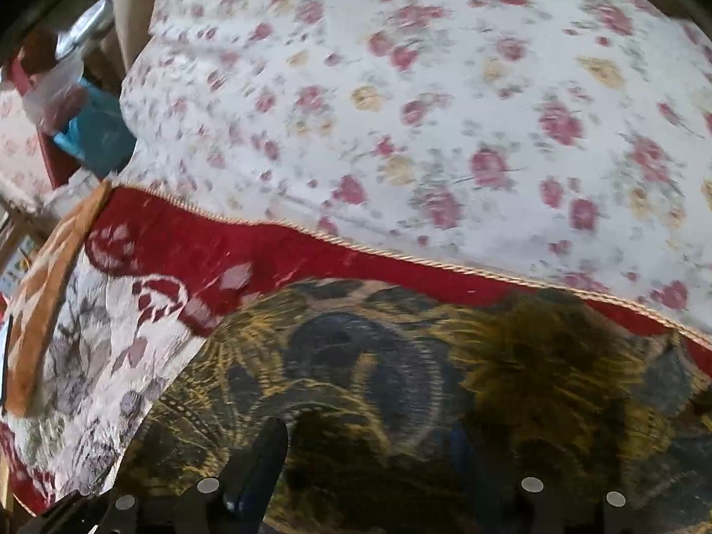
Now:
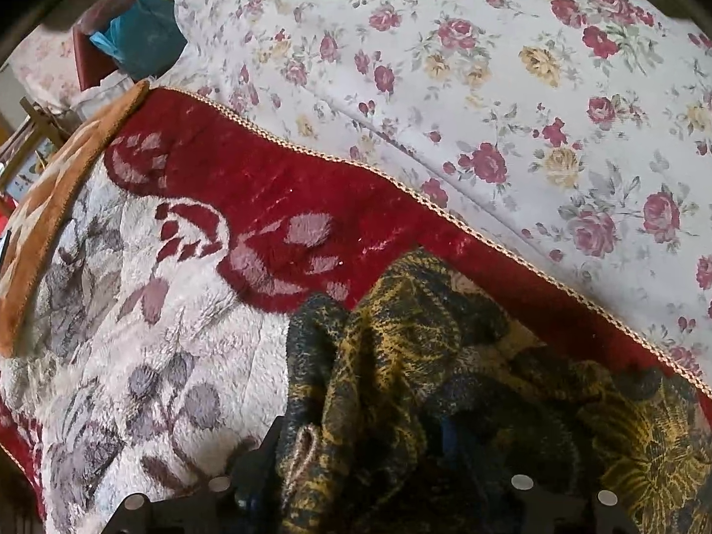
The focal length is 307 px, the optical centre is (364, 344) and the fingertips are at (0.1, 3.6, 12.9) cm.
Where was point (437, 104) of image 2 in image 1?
[308, 158]
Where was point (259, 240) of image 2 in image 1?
[204, 292]
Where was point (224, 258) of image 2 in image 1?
[182, 309]
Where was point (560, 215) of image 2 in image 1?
[411, 207]
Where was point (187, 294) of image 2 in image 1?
[158, 339]
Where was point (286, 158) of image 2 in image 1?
[222, 230]
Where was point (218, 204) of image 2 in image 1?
[178, 275]
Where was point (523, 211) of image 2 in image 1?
[386, 216]
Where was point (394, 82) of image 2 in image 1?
[278, 151]
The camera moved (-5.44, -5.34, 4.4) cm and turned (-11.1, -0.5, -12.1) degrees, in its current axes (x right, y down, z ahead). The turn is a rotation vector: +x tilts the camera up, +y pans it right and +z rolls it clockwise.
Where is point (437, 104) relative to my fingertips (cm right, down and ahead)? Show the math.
Same point in image 1: (308, 158)
Lens distortion: too large to triangulate
Depth ≈ 14.7 cm
Right of the camera ≈ 4.7 cm
Down from the camera ≈ -15.3 cm
From the fingertips = (right, down, depth) - fingertips = (4.7, -15.3, 14.7) - (0.1, 3.6, 12.9) = (4.6, -18.9, 1.8) cm
Between the fingers? no
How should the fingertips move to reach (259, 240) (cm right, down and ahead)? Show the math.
Same point in image 1: (204, 292)
Lens distortion: too large to triangulate
Depth ≈ 18.7 cm
Right of the camera ≈ -7.0 cm
Down from the camera ≈ -6.9 cm
From the fingertips = (right, down, depth) - fingertips = (-7.0, -6.9, 18.7) - (0.1, 3.6, 12.9) = (-7.1, -10.5, 5.8) cm
Between the fingers? no
